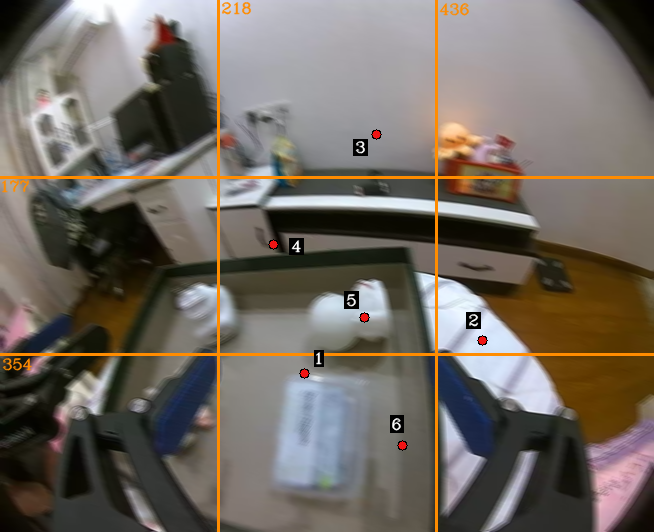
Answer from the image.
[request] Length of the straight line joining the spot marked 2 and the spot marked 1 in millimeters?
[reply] 169 mm
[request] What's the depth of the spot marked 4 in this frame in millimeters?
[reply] 1204 mm
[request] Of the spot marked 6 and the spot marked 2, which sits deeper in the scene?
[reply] the spot marked 2
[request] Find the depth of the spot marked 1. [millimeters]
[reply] 212 mm
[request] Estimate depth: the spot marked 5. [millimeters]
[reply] 189 mm
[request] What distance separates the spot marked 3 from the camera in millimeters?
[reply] 1015 mm
